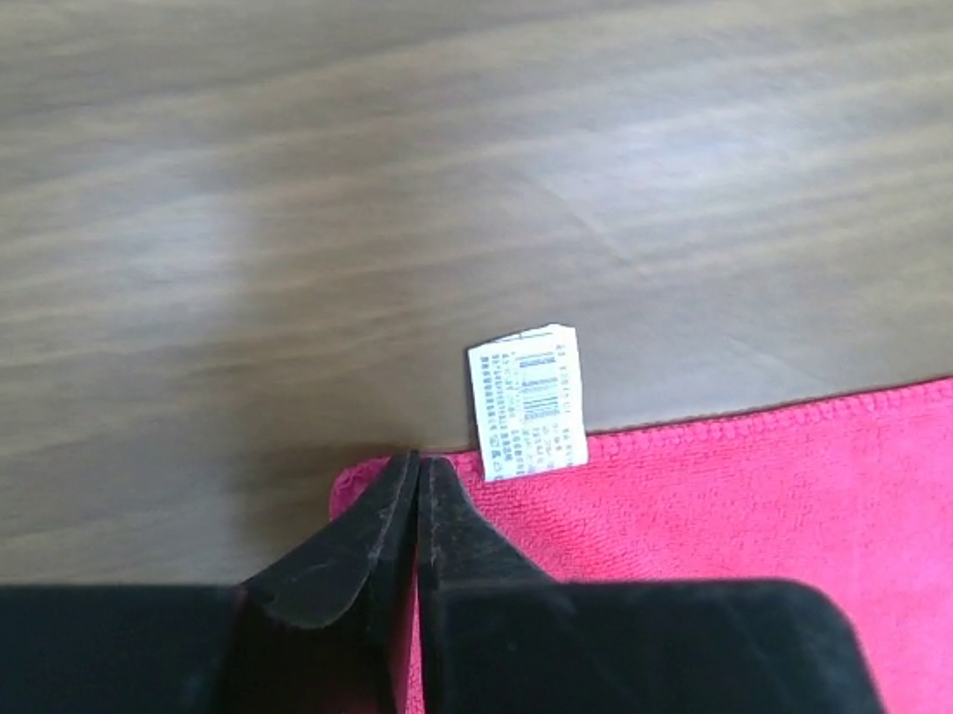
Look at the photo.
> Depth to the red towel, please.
Roughly 0.18 m
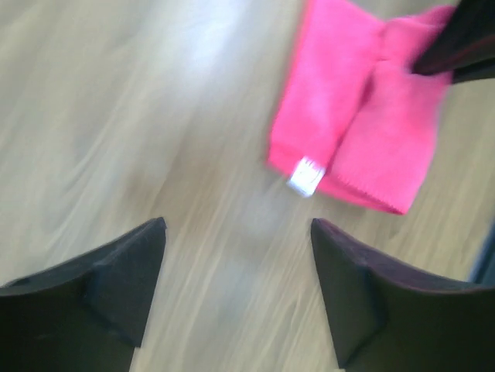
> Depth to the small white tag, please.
Roughly 0.26 m
